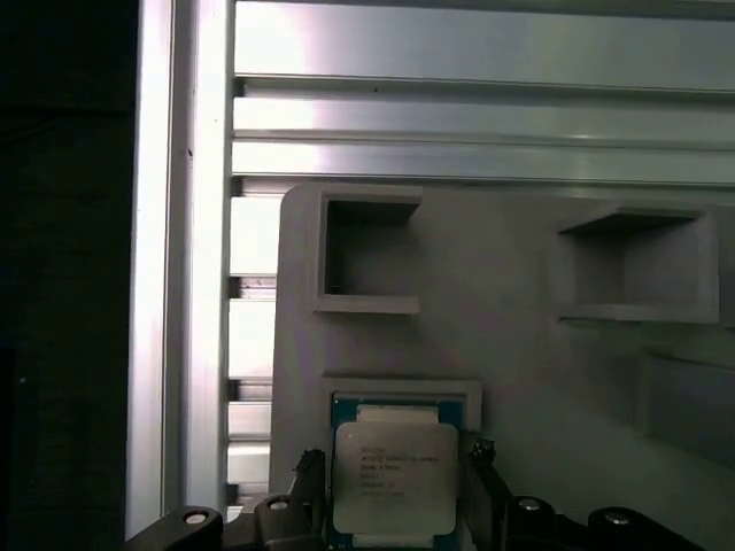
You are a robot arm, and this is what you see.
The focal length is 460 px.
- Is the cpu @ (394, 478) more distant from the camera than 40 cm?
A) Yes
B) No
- B)
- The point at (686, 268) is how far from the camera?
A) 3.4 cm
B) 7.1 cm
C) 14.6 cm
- C)
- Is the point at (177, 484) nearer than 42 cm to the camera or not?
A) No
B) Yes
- B)
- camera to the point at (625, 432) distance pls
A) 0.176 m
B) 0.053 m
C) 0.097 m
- A)
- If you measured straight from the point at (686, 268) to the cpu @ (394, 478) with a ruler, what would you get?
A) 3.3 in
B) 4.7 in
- B)
